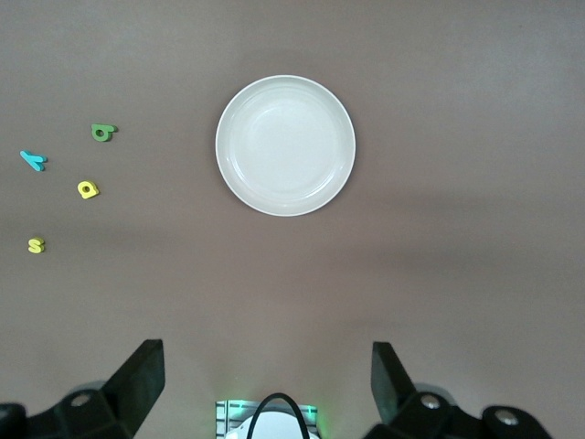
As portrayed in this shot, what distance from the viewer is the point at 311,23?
47.4cm

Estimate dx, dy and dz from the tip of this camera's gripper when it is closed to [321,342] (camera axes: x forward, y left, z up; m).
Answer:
(0.470, -0.058, -0.158)

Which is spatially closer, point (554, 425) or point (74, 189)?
point (74, 189)

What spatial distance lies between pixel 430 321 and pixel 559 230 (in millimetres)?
255

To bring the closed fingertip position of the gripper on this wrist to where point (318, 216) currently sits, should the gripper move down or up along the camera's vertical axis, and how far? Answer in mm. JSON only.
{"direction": "up", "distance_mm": 67}

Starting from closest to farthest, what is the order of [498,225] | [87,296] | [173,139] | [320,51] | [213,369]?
1. [320,51]
2. [173,139]
3. [498,225]
4. [87,296]
5. [213,369]

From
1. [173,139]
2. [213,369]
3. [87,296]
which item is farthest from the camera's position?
[213,369]

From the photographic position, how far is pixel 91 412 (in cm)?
10.0

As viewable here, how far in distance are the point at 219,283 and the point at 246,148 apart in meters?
0.233

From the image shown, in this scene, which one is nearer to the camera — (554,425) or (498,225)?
(498,225)

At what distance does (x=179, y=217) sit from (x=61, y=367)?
1.278 ft

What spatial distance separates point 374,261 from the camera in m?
0.582

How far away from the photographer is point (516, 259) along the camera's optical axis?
58.0 cm

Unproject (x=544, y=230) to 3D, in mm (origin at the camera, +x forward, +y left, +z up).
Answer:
(564, -402, -16)

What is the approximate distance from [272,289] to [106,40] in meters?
0.442

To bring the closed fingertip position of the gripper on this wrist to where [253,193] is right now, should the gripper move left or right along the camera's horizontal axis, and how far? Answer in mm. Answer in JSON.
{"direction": "left", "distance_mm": 51}

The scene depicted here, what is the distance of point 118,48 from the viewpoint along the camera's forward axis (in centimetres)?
48.5

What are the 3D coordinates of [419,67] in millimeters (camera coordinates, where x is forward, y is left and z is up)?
(490, -173, 214)

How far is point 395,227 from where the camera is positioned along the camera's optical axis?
1.849 ft

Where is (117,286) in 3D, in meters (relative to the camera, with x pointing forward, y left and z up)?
(0.602, 0.304, -0.113)

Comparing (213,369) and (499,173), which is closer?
(499,173)

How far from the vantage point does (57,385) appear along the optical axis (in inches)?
26.34

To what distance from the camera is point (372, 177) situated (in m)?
0.539

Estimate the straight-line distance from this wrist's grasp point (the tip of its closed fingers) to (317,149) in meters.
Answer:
0.397

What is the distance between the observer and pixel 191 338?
63.4cm

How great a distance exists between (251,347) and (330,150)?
37.7 cm

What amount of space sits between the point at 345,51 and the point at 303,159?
15.9 centimetres
